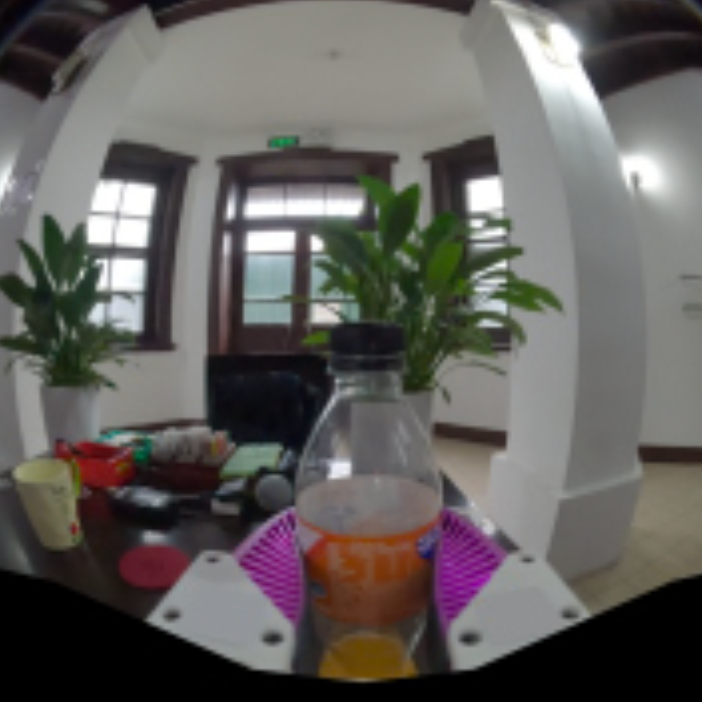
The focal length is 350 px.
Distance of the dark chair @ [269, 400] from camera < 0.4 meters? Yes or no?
no
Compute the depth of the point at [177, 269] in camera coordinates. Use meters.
roughly 3.254 meters
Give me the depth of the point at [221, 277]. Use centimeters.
roughly 333.5 centimeters
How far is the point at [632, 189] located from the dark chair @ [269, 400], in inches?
roughly 125.3 inches
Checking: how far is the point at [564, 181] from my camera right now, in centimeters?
roughly 90.6 centimeters
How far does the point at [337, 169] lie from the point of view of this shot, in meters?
roughly 3.486 meters
